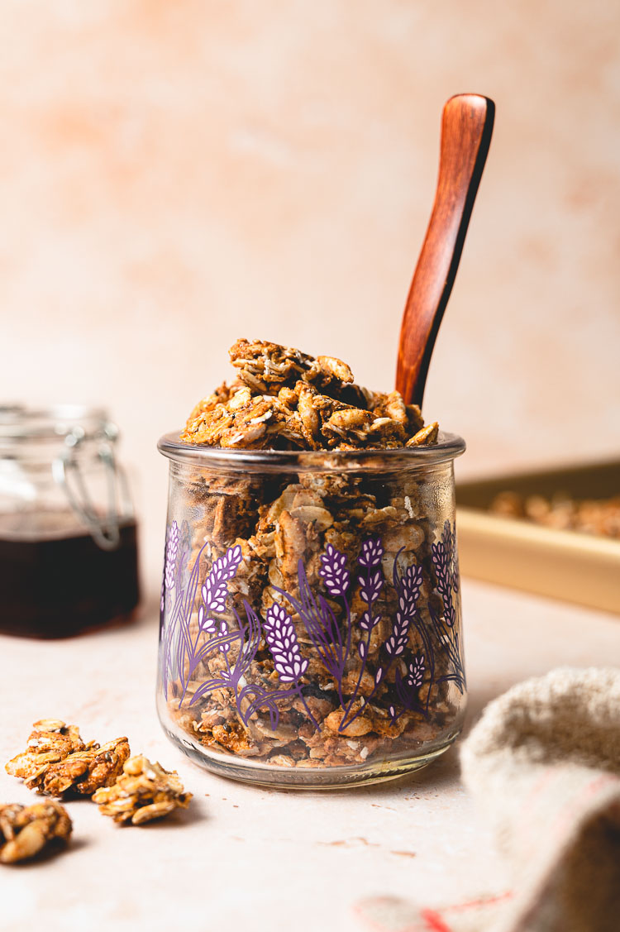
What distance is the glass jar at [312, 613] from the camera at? 31.9 centimeters
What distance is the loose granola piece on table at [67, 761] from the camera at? 33.6 centimeters
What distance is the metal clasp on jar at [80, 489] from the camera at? 48.4 centimeters
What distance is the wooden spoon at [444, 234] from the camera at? 36.1 centimeters
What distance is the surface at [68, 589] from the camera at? 45.5 centimeters
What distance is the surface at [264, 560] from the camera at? 32.3 centimeters
